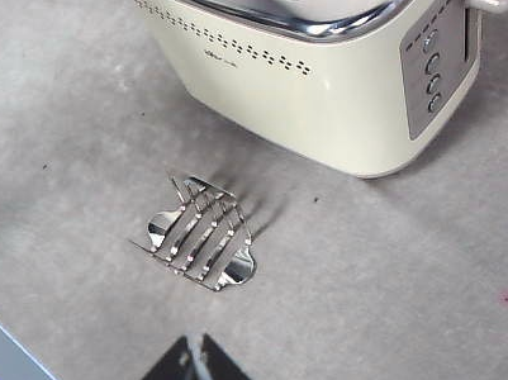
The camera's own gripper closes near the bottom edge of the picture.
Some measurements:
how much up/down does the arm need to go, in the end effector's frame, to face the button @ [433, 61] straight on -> 46 millimeters up
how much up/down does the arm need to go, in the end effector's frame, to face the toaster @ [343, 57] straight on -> 51 millimeters up
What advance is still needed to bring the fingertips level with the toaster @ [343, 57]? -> 236 millimeters
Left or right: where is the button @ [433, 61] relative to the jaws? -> right
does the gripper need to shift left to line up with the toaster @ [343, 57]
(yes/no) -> no
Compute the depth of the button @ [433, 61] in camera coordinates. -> 363 millimeters
